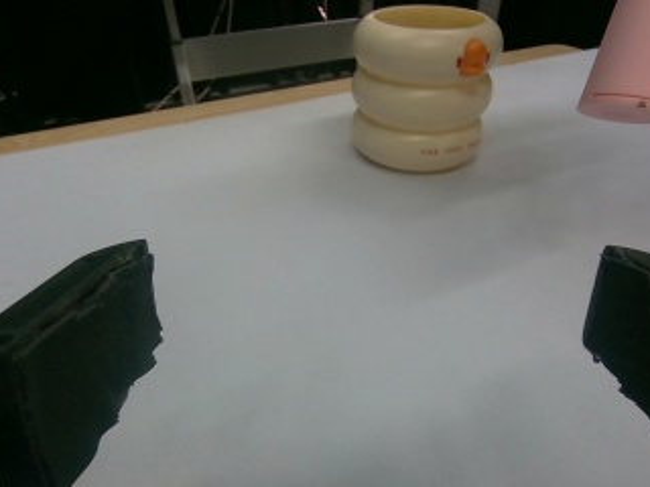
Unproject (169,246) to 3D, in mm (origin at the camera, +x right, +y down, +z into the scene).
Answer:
(-94, 2, 267)

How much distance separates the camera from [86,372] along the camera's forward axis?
6.6cm

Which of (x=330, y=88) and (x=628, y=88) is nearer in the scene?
(x=628, y=88)

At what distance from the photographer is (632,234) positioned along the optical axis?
0.269m

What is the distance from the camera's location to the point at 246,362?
20.0 cm

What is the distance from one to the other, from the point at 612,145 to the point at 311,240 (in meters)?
0.277

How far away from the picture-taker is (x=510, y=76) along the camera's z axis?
504 mm

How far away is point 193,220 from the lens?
288 millimetres

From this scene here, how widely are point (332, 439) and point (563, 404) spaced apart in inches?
3.81

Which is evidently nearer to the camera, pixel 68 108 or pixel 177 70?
pixel 177 70

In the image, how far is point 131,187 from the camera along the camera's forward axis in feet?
1.054

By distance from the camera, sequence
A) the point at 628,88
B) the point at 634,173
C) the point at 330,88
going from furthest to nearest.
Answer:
the point at 330,88 > the point at 634,173 > the point at 628,88

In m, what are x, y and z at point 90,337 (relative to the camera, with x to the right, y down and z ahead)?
(-0.036, 0.014, 0.067)

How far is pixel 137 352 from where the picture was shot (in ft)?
0.259

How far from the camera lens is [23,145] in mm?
425

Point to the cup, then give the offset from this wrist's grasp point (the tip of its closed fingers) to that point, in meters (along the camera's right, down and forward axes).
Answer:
(427,86), offset (0.057, -0.111, 0.175)

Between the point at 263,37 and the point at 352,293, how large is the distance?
1.720 metres

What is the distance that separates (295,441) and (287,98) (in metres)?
0.414
